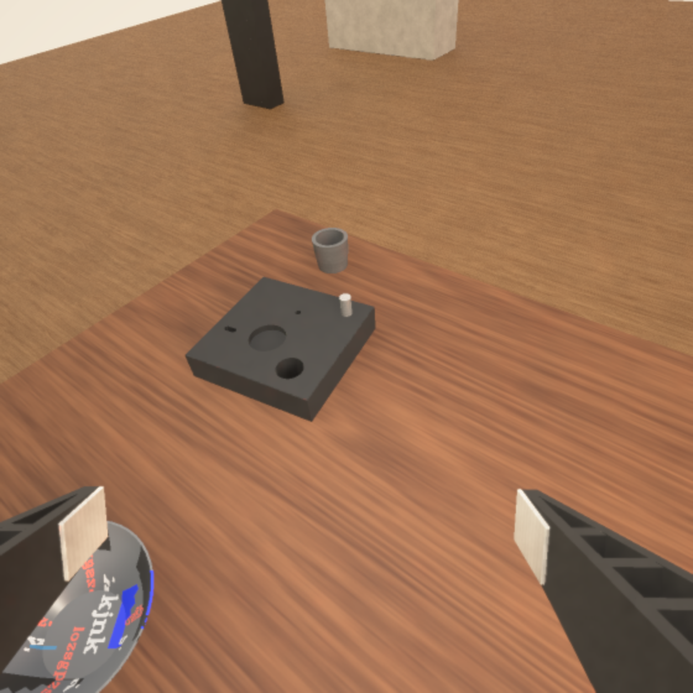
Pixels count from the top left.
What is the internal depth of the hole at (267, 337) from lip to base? 0.5 cm
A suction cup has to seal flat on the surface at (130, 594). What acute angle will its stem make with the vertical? 48°
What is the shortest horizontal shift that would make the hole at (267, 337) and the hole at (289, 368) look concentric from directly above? 3.7 cm
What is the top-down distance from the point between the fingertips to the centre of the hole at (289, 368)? 17.0 cm
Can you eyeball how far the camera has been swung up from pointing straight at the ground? 46°
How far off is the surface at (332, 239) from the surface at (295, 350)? 14.8 cm
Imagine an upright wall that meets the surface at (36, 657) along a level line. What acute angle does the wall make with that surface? 44°
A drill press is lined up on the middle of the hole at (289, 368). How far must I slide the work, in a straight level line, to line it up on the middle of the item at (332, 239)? 15.2 cm
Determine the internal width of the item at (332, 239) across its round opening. 2.6 cm
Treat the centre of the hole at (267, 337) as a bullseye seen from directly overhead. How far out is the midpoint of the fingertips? 20.6 cm
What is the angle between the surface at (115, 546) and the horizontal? 53°
